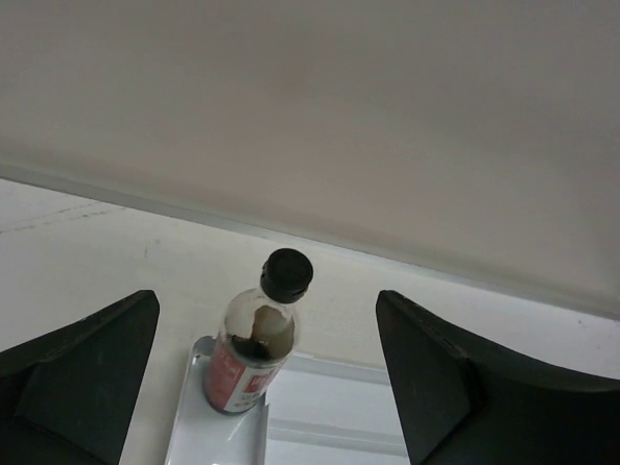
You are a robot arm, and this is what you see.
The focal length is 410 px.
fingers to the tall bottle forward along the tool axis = 7 cm.
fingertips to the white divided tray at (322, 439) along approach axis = 4 cm.
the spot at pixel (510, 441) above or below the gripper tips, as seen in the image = Below.
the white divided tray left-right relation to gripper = Right.
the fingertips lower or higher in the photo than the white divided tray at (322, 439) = Higher.
